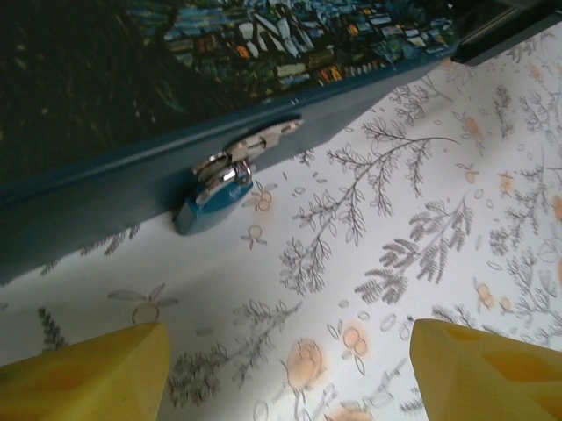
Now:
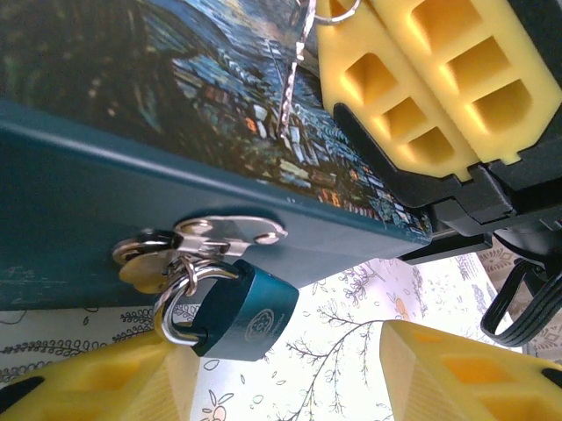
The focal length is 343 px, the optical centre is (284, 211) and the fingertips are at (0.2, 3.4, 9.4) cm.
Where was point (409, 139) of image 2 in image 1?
out of view
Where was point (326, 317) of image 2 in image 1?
[371, 133]
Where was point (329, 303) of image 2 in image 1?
[376, 121]
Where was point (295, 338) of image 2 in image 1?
[336, 149]
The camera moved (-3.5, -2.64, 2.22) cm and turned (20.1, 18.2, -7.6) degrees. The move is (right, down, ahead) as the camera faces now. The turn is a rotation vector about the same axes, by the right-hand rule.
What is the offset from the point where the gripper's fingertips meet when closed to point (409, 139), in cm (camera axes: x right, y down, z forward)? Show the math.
Match in image 1: out of view, so can't triangulate
Depth ~ 8.6 cm
Right of the camera = (x - centre x) * depth / focal length = (409 - 284) * 8.6 / 343 = 3.1 cm
Down from the camera = (y - centre y) * depth / focal length = (139 - 211) * 8.6 / 343 = -1.8 cm
From the fingertips = (right, down, depth) - fingertips = (3.1, -1.8, 8.6) - (0.2, 3.4, 9.4) = (2.9, -5.2, -0.8) cm
If I closed now, would that point be between the fingertips? no
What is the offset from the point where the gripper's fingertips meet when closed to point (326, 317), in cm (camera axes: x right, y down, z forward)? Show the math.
Match in image 1: (371, 133)
Lens distortion: small
With the camera's turn undone = (371, 133) rotated by (-20.1, -18.2, 7.6) degrees = (260, 261)
Shift in x = 260 - 326 = -66 px
Pixels from centre = 260 - 284 = -24 px
Depth = (focal length * move right - pixels from centre * move ahead) / shift = (343 * (-3.5) - (-24) * 2.22) / (-66) = (-1200.5 - (-53.28)) / (-66) = -1147.22 / (-66) = 17.4 cm
Right of the camera = (x - centre x) * depth / focal length = (326 - 284) * 17.4 / 343 = 2.1 cm
Down from the camera = (y - centre y) * depth / focal length = (317 - 211) * 17.4 / 343 = 5.4 cm
From the fingertips = (right, down, depth) - fingertips = (2.1, 5.4, 17.4) - (0.2, 3.4, 9.4) = (1.9, 2.0, 8.0) cm
If I closed now, would that point be between the fingertips? no
